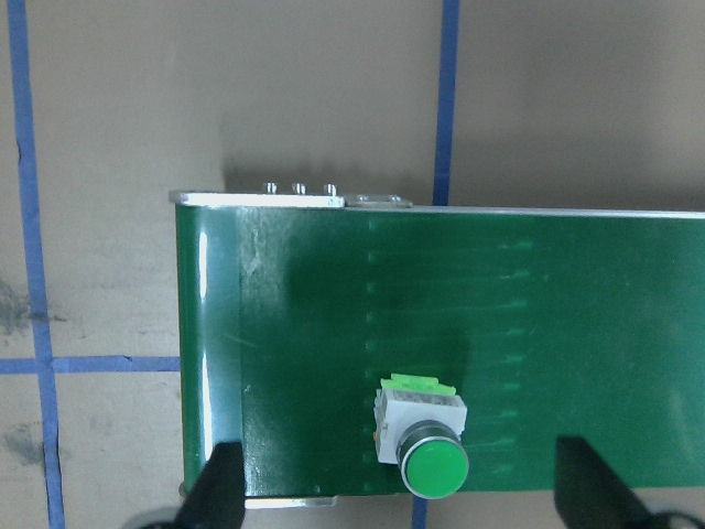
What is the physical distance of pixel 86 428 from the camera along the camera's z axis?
1.067 ft

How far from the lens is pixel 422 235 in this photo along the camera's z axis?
0.816ft

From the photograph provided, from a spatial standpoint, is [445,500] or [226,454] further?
[445,500]

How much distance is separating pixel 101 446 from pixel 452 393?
23.1cm

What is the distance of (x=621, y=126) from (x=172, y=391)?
1.078 feet

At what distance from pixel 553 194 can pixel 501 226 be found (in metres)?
0.09

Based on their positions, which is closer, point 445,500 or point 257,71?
point 257,71

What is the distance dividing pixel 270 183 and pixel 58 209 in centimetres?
12.5

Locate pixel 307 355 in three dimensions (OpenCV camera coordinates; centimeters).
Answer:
(-2.5, 4.7, 25.5)

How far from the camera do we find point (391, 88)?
0.30m

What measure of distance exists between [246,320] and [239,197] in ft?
0.20

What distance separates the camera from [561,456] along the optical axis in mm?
140

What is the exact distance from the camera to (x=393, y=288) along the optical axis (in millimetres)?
252

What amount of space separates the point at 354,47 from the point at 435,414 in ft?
0.68

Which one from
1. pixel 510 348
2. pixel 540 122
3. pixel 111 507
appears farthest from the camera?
pixel 111 507

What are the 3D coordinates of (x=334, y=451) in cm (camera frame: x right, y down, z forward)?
(-1.3, 9.8, 26.4)

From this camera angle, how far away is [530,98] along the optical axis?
0.31 m

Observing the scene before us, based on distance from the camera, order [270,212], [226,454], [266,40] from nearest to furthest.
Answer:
1. [226,454]
2. [270,212]
3. [266,40]

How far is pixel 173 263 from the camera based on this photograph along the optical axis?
0.31m

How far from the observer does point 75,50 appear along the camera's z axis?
0.934 ft

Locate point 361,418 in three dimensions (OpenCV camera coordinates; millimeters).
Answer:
(2, 81, 262)

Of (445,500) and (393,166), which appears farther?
(445,500)

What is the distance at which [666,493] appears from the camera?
1.207ft
